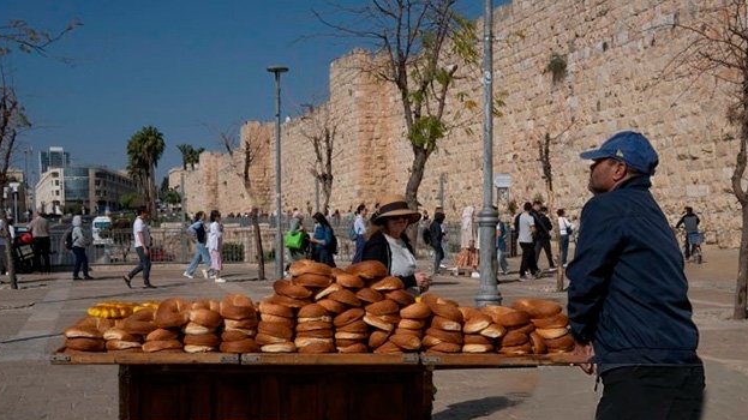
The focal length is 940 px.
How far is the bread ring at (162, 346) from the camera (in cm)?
388.1
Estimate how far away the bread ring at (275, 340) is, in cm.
398.2
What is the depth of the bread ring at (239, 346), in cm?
395.7
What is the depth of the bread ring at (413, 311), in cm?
410.2
